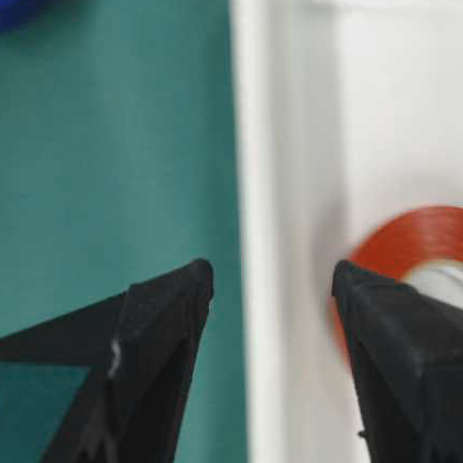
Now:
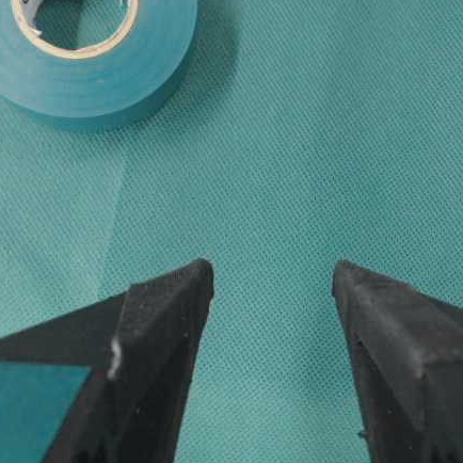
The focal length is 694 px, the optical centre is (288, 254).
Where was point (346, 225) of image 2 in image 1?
hidden
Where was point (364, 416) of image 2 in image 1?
on the gripper
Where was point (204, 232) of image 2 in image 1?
out of view
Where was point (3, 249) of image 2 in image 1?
out of view
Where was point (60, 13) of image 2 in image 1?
out of view
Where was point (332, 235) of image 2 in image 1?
hidden
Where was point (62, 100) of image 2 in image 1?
out of view
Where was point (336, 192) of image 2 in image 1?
hidden
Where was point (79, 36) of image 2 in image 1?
out of view
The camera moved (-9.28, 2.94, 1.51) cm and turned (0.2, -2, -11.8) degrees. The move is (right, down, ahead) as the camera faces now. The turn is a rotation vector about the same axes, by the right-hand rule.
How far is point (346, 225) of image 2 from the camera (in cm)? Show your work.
In image 1: hidden, so can't triangulate
Depth ≈ 22.9 cm
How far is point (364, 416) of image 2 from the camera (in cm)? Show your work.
In image 1: it moves with the camera, so can't triangulate
Depth ≈ 13.2 cm
